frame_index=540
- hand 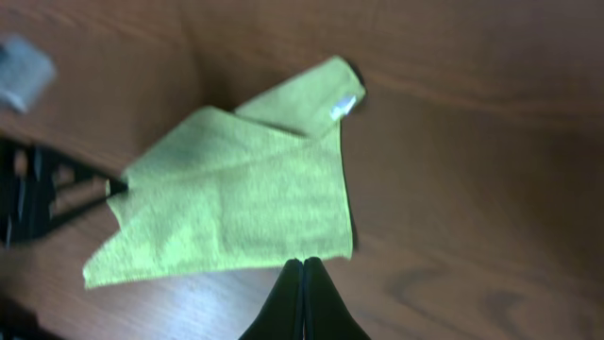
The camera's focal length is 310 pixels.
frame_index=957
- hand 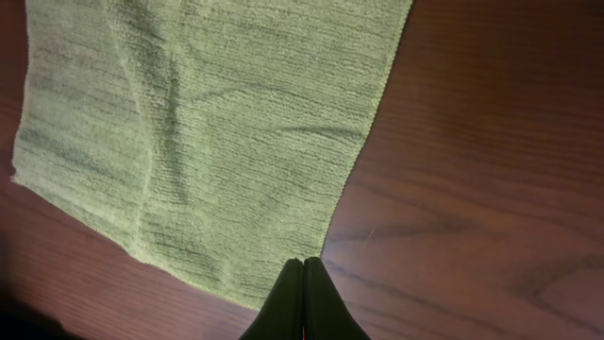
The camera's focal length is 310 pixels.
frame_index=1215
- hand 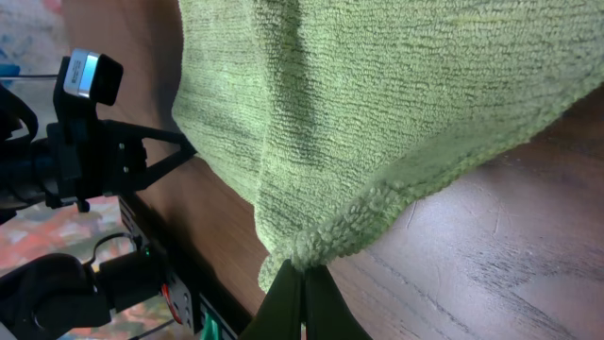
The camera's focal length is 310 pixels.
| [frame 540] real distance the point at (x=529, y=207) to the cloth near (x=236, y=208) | 31.4 centimetres |
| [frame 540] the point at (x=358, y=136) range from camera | 35.5 centimetres |
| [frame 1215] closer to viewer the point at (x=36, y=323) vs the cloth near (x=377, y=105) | the cloth near (x=377, y=105) |
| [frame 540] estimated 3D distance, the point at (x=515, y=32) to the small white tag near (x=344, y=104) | 22.2 centimetres |
